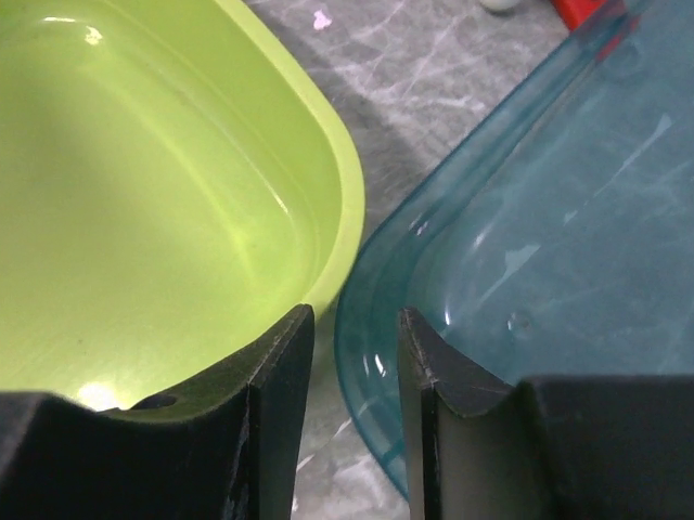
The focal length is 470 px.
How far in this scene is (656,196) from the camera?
247 millimetres

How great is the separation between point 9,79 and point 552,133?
11.97 inches

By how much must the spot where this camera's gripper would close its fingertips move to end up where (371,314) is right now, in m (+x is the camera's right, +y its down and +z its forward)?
(0.010, 0.009, 0.086)

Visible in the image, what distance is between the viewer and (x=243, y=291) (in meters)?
0.239

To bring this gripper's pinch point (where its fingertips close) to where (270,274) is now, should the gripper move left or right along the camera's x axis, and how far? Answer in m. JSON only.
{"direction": "left", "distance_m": 0.041}

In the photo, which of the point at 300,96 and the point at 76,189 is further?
the point at 76,189

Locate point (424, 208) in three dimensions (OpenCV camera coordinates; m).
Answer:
(0.041, -0.027, 0.248)

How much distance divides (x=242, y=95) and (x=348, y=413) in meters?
0.160

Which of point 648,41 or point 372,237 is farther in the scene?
point 648,41

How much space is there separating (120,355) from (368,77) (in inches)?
7.72

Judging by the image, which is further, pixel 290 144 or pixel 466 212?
pixel 466 212

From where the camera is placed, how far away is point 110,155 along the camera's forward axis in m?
0.257

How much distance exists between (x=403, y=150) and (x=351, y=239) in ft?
0.368

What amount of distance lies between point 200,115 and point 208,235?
6.8 centimetres

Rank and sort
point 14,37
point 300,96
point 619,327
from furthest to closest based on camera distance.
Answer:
point 14,37, point 619,327, point 300,96

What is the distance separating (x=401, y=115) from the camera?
0.261 m

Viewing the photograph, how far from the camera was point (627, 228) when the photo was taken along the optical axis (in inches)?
9.57

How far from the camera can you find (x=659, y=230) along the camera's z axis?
24.2 cm

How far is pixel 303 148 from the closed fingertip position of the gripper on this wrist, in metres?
0.084

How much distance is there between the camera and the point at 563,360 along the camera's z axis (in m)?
0.229

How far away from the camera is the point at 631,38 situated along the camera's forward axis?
0.263 m

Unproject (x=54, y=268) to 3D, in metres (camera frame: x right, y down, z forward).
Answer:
(-0.147, 0.004, 0.244)

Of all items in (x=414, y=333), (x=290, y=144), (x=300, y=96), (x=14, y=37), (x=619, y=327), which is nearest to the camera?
(x=414, y=333)

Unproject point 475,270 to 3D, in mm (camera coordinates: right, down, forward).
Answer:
(67, 5, 240)

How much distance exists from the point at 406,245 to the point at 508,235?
54mm

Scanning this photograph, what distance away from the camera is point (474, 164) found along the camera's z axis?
0.831ft

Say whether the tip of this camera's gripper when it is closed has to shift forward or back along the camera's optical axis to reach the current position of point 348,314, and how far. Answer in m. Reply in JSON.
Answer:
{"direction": "forward", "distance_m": 0.086}
